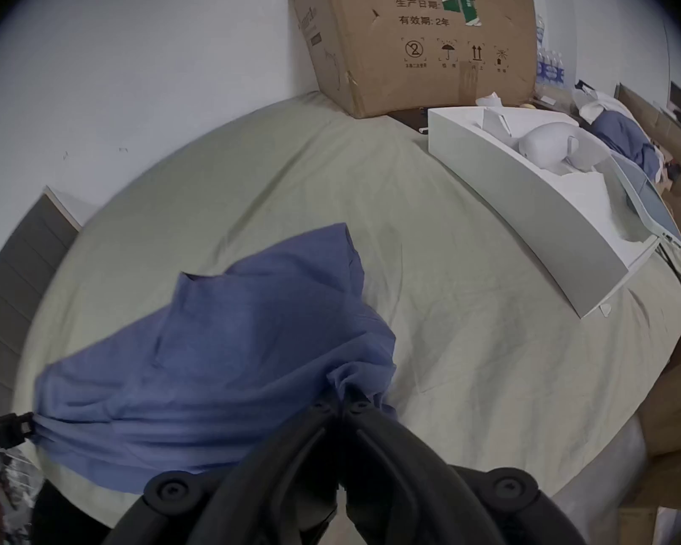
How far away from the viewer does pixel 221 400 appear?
0.142m

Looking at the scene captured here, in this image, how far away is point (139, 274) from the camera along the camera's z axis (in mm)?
267

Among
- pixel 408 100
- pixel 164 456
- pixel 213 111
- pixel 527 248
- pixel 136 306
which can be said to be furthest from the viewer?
pixel 213 111

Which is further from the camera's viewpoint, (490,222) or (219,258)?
(219,258)

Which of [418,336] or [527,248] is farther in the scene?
[527,248]

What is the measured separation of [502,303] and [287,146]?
41.8cm

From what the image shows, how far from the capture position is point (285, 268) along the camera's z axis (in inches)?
7.66

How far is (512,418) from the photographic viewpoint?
10.2 centimetres

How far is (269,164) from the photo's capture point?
14.45 inches

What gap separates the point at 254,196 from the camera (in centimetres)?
30.5

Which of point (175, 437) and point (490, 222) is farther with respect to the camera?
point (490, 222)

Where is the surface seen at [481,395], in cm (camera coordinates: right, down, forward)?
(8.6, 7.3, 11.7)

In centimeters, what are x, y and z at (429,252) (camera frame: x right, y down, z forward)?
(7.4, -1.7, 19.2)

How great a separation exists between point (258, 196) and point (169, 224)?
180mm

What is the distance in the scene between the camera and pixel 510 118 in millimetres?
168

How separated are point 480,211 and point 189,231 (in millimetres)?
360

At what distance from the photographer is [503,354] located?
12.8 cm

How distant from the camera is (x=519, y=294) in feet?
0.493

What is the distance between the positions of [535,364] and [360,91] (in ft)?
1.719

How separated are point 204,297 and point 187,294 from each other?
0.025 metres

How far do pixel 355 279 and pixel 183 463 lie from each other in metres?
0.199

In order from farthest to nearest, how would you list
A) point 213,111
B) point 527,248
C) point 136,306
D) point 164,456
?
point 213,111
point 136,306
point 527,248
point 164,456

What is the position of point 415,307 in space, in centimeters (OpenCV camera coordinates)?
(5.3, 2.4, 16.4)
